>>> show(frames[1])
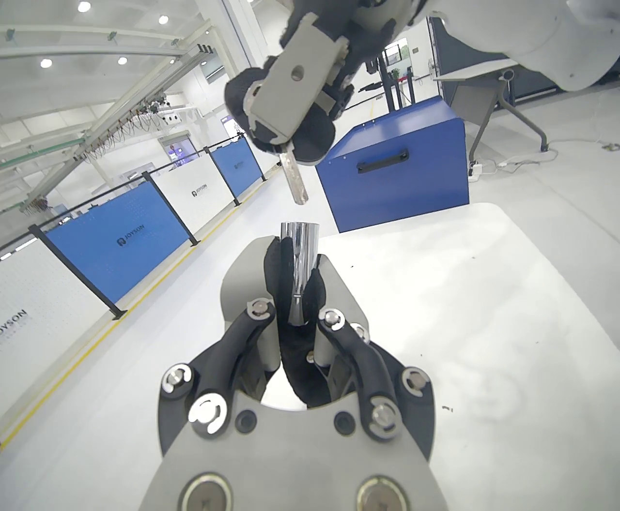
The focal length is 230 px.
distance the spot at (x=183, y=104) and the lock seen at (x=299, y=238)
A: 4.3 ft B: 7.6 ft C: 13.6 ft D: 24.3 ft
D: 24.3 ft

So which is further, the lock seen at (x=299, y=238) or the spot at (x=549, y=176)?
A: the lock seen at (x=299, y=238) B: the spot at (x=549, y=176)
B: the spot at (x=549, y=176)

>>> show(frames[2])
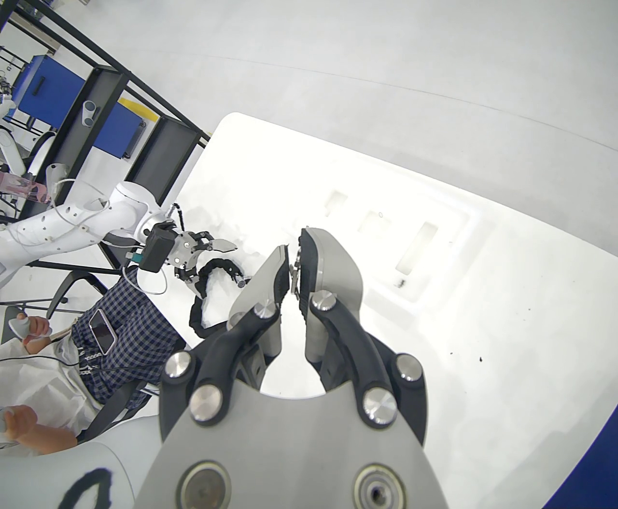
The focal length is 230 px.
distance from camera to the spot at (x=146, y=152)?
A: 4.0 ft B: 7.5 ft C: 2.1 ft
A: 4.0 ft

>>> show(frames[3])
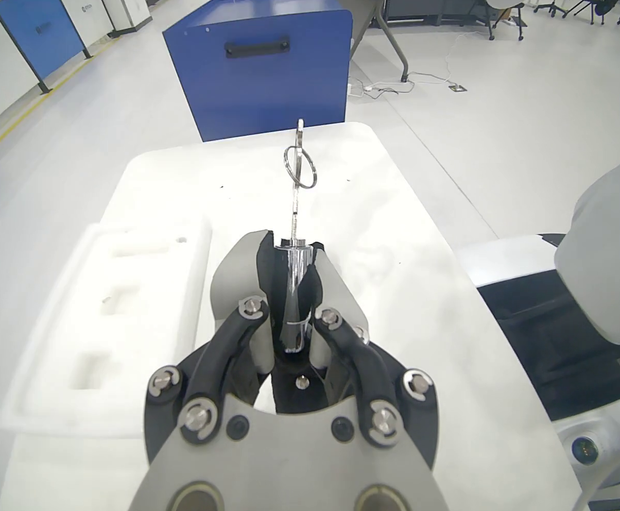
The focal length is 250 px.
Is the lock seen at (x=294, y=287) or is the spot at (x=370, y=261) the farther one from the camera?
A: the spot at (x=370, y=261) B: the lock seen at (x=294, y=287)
A: the spot at (x=370, y=261)

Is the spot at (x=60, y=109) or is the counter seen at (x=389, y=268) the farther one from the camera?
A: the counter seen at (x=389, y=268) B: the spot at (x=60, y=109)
B: the spot at (x=60, y=109)

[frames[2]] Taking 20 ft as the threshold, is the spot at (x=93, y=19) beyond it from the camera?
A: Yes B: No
B: No

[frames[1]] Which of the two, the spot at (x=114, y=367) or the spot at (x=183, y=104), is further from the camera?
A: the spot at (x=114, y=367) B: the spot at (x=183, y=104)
B: the spot at (x=183, y=104)

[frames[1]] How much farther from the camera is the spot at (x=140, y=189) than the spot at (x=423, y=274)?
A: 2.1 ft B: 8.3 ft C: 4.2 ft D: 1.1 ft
B: 8.3 ft

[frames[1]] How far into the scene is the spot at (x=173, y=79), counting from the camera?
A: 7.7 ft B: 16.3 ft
B: 16.3 ft

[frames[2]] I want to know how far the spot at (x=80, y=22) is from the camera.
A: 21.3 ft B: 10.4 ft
B: 10.4 ft

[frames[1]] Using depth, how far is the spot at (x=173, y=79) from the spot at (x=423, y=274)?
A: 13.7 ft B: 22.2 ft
B: 22.2 ft

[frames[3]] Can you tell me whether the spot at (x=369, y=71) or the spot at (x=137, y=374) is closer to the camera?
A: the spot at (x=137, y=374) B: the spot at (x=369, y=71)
A: the spot at (x=137, y=374)

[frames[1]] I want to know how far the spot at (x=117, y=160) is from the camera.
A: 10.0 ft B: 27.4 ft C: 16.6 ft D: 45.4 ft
C: 16.6 ft

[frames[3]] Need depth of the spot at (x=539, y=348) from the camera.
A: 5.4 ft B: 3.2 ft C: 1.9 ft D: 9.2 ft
C: 1.9 ft

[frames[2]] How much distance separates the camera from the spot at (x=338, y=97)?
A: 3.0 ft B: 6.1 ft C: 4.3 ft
C: 4.3 ft

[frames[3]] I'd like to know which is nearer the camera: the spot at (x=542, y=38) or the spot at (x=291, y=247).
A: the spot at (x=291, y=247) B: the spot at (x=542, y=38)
A: the spot at (x=291, y=247)

